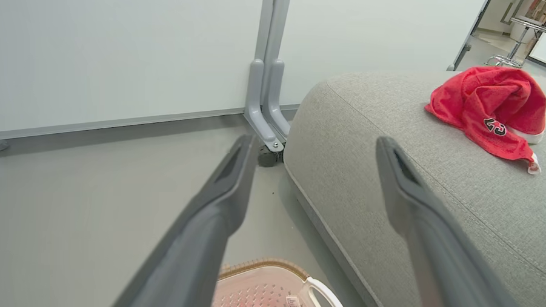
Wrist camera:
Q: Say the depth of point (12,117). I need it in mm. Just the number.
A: 650
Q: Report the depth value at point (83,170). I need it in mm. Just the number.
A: 717
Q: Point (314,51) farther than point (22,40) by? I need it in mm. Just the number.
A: 316
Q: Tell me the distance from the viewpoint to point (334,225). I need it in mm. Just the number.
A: 527
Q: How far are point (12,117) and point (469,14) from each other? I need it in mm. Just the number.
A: 1528
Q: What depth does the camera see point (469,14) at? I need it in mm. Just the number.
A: 1111
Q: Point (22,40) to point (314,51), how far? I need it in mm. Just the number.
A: 684
